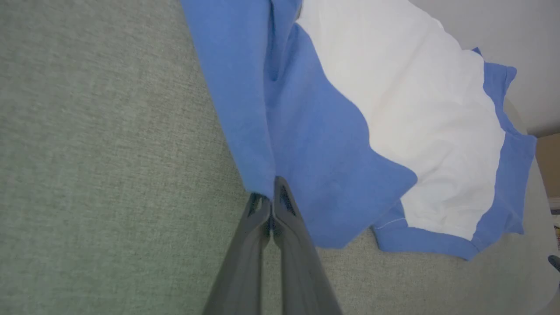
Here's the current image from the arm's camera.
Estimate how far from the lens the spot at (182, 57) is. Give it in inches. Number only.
5.1
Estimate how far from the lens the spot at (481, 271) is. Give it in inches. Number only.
9.1
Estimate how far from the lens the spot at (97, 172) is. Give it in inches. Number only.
4.0
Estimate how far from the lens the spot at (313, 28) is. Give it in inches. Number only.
6.0
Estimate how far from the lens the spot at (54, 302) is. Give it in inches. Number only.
3.5
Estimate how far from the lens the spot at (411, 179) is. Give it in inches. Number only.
6.6
